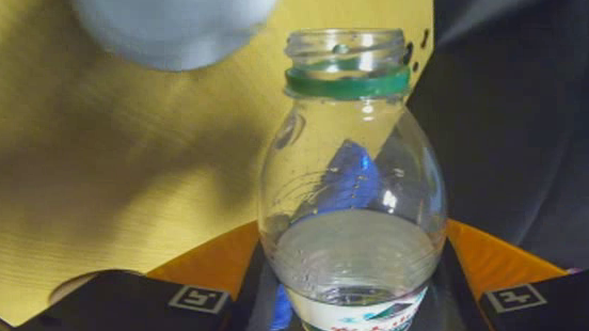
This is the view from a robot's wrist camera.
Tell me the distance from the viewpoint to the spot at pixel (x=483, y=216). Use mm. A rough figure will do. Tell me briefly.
Maybe 454 mm.
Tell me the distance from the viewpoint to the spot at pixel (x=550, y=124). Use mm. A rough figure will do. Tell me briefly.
Maybe 382 mm.
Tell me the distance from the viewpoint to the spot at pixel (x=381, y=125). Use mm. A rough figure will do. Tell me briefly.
Maybe 89 mm.
